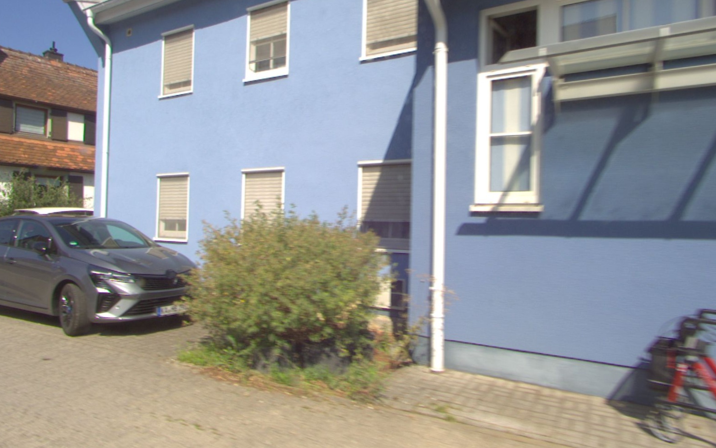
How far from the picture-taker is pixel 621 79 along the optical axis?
12.4ft

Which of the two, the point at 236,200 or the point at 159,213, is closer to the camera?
the point at 236,200

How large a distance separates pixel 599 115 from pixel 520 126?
0.70m

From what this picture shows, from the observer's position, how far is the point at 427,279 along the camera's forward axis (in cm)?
442

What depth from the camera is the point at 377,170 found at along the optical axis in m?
6.66

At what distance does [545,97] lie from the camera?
4194 mm

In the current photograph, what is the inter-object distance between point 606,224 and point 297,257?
271 cm

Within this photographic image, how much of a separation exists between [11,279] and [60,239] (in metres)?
1.05

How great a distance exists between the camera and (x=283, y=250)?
4170mm

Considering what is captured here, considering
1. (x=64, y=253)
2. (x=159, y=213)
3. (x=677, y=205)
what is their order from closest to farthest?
(x=677, y=205)
(x=64, y=253)
(x=159, y=213)

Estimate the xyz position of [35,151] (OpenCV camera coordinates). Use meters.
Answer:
(-11.42, -2.47, 16.06)

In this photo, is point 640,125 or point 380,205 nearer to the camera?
point 640,125

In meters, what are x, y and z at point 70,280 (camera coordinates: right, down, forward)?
(-3.49, 0.66, 5.54)

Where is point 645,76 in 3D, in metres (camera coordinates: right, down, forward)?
(2.38, -1.18, 3.69)

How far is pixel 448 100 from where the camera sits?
450 cm

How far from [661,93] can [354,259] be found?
2.91m

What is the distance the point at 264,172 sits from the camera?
7.78 metres

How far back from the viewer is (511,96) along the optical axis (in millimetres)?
4387

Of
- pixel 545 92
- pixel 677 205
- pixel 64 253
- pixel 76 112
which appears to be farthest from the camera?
pixel 76 112

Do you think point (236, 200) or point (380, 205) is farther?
point (236, 200)

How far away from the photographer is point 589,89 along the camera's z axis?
12.8ft

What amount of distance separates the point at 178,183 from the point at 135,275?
378cm

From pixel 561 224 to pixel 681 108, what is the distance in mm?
1248
